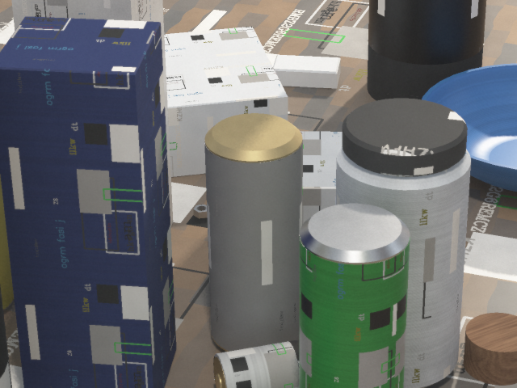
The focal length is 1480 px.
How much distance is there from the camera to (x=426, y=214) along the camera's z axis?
0.758m

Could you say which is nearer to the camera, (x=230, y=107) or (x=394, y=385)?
(x=394, y=385)

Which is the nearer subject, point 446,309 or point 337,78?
point 446,309

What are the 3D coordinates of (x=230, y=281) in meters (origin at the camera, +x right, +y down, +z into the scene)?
(-0.015, 0.048, 0.821)

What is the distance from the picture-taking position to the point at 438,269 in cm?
77.8

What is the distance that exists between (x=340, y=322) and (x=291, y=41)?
0.565 meters

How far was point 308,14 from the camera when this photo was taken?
1292 millimetres

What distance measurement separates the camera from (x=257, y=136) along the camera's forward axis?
31.36 inches

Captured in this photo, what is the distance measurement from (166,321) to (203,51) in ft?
1.061

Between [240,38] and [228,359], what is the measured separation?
1.246 feet

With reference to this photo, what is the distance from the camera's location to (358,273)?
0.694 metres

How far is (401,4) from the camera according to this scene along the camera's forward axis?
3.558 feet

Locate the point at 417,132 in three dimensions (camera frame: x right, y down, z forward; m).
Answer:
(0.081, -0.032, 0.762)

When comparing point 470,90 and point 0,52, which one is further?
point 470,90

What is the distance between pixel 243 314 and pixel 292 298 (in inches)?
1.14

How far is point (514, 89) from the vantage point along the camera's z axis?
109.8cm

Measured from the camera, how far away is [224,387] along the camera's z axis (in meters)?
0.788
